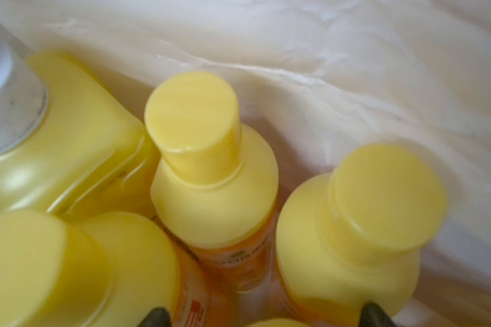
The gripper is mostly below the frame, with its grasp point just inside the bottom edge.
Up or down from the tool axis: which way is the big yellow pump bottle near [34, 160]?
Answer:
up
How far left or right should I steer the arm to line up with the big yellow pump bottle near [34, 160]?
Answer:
7.8 centimeters left
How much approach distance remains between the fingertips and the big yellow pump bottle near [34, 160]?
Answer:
2.5 centimeters
